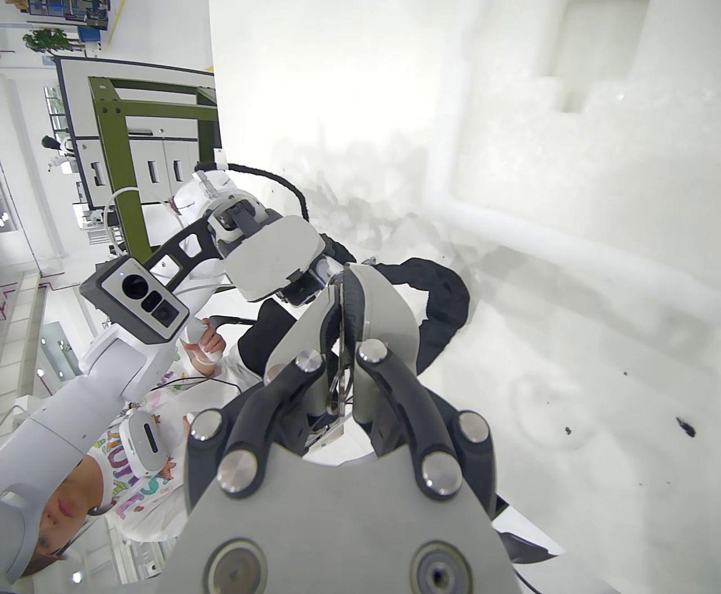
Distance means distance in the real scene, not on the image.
Q: distance from the point at (x=246, y=291) to the point at (x=257, y=151)?
A: Estimated: 14.3 inches.
Q: distance from the point at (x=256, y=432) to the point at (x=508, y=373)?
A: Estimated: 9.1 inches.
Q: distance from the point at (x=154, y=313) to the point at (x=408, y=386)?
A: Estimated: 7.9 inches.
